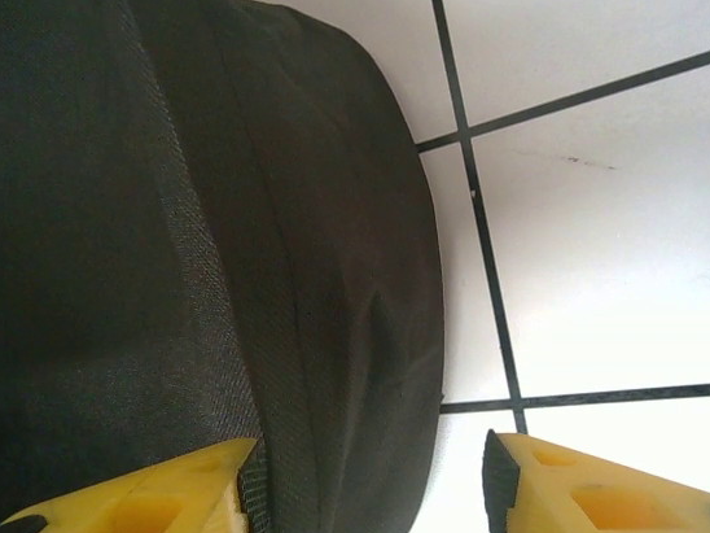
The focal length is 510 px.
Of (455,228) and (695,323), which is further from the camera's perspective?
(455,228)

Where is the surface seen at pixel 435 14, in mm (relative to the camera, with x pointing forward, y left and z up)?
(193, -31, 95)

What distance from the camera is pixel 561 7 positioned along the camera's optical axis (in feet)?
0.56

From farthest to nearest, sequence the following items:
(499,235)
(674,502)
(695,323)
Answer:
(499,235)
(695,323)
(674,502)

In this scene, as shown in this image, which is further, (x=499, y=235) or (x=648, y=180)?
(x=499, y=235)

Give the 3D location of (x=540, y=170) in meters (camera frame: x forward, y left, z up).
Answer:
(0.177, -0.065, 0.033)

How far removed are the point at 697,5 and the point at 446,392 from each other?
5.95 inches

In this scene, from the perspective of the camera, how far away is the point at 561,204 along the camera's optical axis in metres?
0.17

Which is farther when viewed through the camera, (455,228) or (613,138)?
(455,228)

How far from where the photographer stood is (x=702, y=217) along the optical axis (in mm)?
155

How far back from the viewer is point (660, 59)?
15.9 centimetres

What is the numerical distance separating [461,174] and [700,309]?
90 mm

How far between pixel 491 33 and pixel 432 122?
1.46 inches

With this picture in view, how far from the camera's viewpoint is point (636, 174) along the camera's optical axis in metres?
0.16

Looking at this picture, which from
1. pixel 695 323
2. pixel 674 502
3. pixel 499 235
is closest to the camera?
pixel 674 502

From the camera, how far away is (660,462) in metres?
0.16

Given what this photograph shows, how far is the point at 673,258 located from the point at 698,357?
32mm

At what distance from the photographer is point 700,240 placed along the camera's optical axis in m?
0.15

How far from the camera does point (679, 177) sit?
6.19 inches

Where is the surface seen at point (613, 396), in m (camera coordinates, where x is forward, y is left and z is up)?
(0.168, -0.086, -0.043)

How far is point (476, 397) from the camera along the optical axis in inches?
7.47

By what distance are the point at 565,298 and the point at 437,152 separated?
0.233ft

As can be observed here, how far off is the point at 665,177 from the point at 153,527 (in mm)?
167
